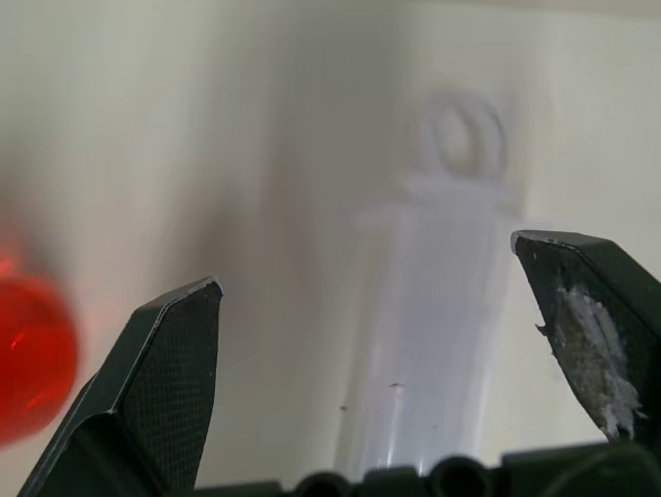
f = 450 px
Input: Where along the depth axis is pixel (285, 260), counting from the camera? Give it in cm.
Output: I'd estimate 13.9 centimeters.
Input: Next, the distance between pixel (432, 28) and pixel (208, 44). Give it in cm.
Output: approx 7.4 centimeters
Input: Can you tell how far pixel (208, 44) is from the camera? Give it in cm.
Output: I'd say 15.0 centimeters.
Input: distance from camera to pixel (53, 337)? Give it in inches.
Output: Pixel (53, 337) sits about 5.6 inches away.
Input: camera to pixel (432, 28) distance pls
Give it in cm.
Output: Close to 14.1 centimeters.
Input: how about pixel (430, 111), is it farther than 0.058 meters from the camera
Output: yes
